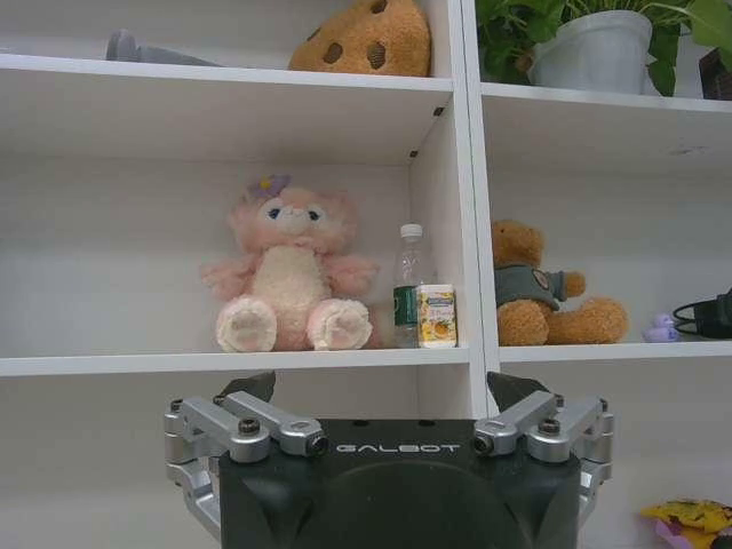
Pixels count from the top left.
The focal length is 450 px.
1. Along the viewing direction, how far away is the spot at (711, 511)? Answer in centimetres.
About 69.5 cm.
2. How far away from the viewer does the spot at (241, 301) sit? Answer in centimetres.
About 52.1 cm from the camera.
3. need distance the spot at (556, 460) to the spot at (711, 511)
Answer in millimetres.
My estimate is 823 mm.
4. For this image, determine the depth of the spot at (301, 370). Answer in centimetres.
That's 73.7 cm.
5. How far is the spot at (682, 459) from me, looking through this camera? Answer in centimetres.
79.9 cm from the camera.
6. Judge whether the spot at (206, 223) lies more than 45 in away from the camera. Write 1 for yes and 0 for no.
0
